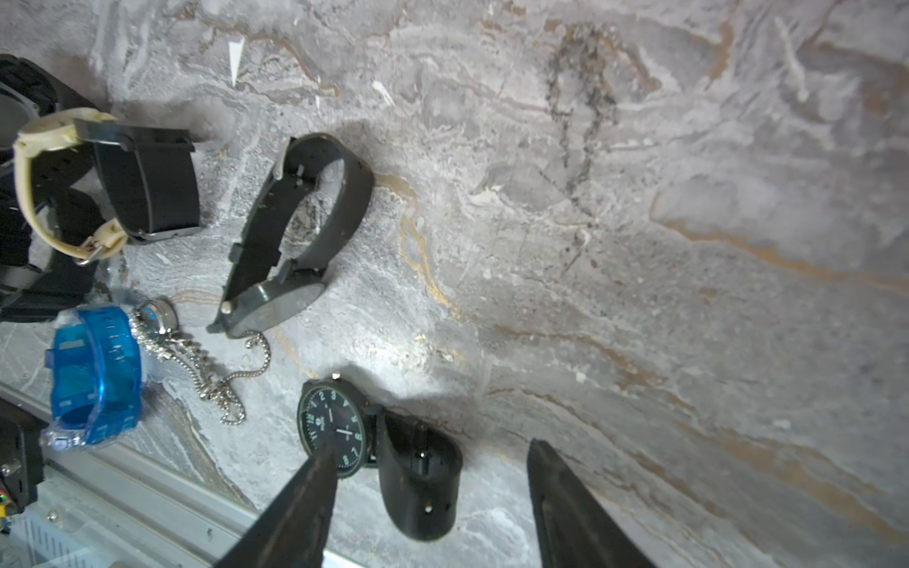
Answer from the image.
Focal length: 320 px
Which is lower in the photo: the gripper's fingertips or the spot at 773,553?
The spot at 773,553.
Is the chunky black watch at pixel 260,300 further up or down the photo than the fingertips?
Up.
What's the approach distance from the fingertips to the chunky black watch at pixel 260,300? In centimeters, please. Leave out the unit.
3.7
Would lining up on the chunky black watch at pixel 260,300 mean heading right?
No.
